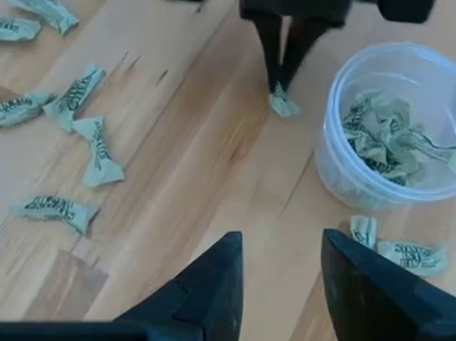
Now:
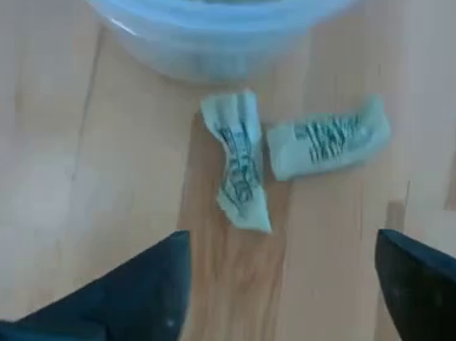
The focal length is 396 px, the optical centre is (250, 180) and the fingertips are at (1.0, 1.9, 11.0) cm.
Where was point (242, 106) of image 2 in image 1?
[369, 225]
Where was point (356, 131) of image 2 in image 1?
[428, 259]
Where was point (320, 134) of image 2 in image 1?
[408, 253]
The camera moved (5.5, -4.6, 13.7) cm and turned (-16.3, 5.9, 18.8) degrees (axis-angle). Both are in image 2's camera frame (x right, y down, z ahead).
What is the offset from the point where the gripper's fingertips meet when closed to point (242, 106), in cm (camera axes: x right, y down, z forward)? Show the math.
Same point in image 1: (369, 225)
Lens distortion: small
Without the rotation = (369, 225) rotated by (16.3, -5.9, -18.8) degrees = (318, 79)
Shift in x = 318 − 242 = 76 px
Pixels from centre = 318 − 250 = 68 px
Depth = (focal length × move right − pixels from centre × move ahead) / shift = (396 × 5.5 − 68 × 13.7) / 76 = (2178 − 931.6) / 76 = 1246.4 / 76 = 16.4 cm
Right of the camera = (x − centre x) × depth / focal length = (242 − 250) × 16.4 / 396 = -0.3 cm
Down from the camera = (y − centre y) × depth / focal length = (106 − 180) × 16.4 / 396 = -3.1 cm
From the fingertips = (right, down, depth) − fingertips = (-0.3, -3.1, 16.4) − (1.0, 1.9, 11.0) = (-1.3, -5.0, 5.4) cm
Is that point where the fingertips would close? no
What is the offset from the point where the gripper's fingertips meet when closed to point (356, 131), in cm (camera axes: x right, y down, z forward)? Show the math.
Same point in image 1: (428, 259)
Lens distortion: small
Without the rotation = (428, 259) rotated by (16.3, -5.9, -18.8) degrees = (379, 93)
Shift in y = 93 − 131 = -38 px
Pixels from centre = 93 − 180 = -87 px
Depth = (focal length × move down − pixels from centre × move ahead) / shift = (396 × (-4.6) − (-87) × 13.7) / (-38) = (-1821.6 − (-1191.9)) / (-38) = -629.7 / (-38) = 16.6 cm
Right of the camera = (x − centre x) × depth / focal length = (356 − 250) × 16.6 / 396 = 4.4 cm
Down from the camera = (y − centre y) × depth / focal length = (131 − 180) × 16.6 / 396 = -2.1 cm
From the fingertips = (right, down, depth) − fingertips = (4.4, -2.1, 16.6) − (1.0, 1.9, 11.0) = (3.4, -4.0, 5.6) cm
Is that point where the fingertips would close? no
